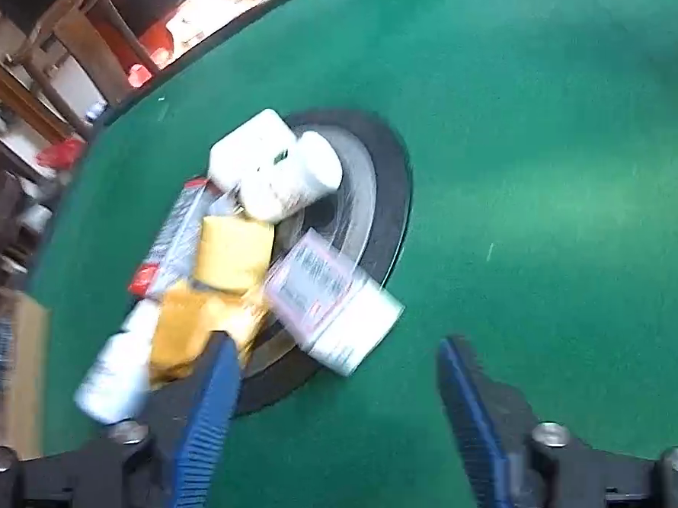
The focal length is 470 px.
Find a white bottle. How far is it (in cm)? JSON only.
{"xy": [306, 174], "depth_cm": 25.1}
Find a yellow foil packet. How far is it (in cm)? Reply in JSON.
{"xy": [235, 246], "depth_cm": 24.2}
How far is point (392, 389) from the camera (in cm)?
18.8
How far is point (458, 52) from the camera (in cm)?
29.9
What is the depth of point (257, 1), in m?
1.790
